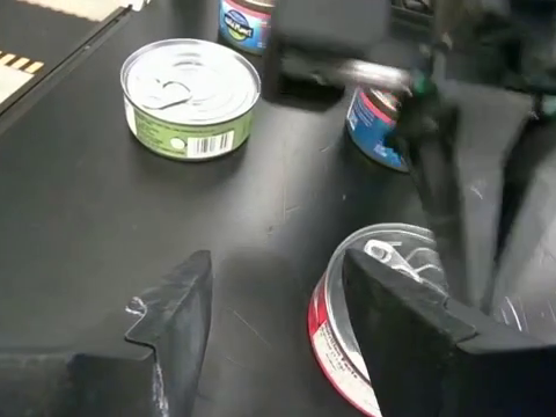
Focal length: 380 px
the can near 189,80 span across: 0.078 meters
